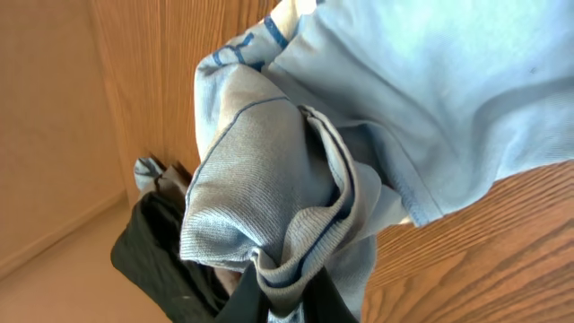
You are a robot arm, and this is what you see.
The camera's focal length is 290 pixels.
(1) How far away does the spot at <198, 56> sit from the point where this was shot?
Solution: 31.3 centimeters
